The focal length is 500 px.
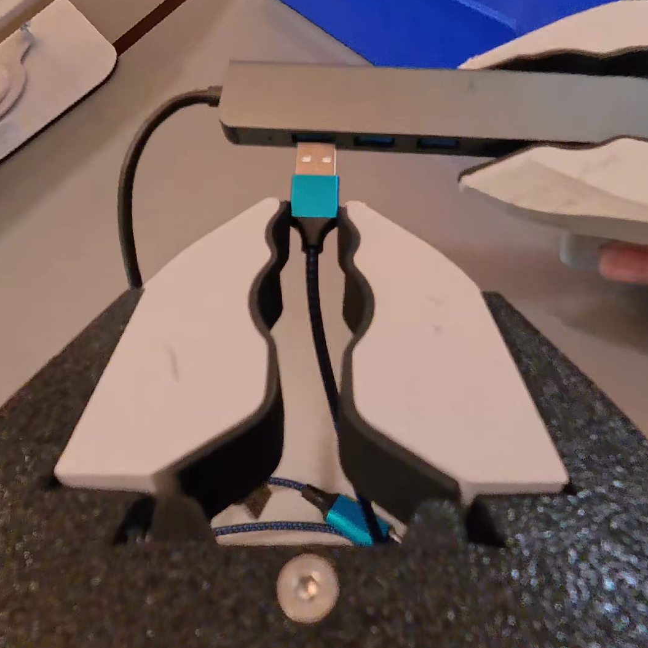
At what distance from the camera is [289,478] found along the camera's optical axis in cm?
25.2

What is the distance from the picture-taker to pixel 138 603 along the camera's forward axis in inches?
2.06

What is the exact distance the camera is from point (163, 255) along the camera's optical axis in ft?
1.019

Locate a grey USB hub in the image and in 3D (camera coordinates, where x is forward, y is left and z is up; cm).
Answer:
(424, 99), at (13.9, -3.0, 6.8)

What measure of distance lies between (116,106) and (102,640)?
40.3 centimetres

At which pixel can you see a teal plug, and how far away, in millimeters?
[315, 196], 133 millimeters

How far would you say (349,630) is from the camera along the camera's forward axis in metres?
0.051

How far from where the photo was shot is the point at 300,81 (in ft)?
0.462

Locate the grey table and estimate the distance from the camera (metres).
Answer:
[9,265], 0.339 metres

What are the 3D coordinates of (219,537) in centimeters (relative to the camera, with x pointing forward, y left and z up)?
(25.2, 5.0, -9.7)

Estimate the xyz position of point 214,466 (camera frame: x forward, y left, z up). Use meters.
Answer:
(0.070, 0.015, -0.018)

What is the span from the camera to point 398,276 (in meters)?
0.098

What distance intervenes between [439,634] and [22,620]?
39 mm

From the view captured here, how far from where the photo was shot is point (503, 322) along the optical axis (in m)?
0.088

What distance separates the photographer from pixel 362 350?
83 mm
